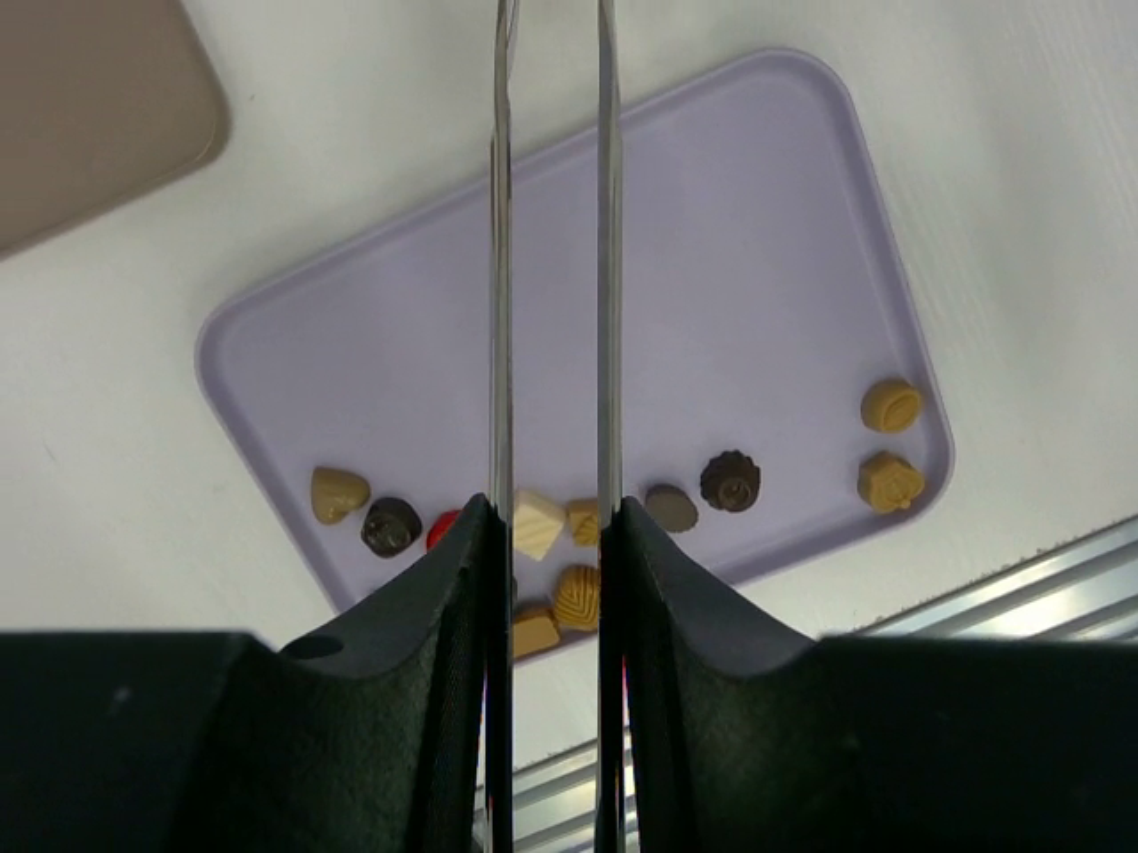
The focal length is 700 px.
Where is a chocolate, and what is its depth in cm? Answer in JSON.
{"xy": [393, 525], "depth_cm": 33.1}
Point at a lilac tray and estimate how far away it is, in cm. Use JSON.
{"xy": [769, 310], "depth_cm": 31.1}
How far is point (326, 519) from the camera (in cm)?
33.7
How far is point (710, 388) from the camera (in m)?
0.32
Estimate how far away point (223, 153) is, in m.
0.30
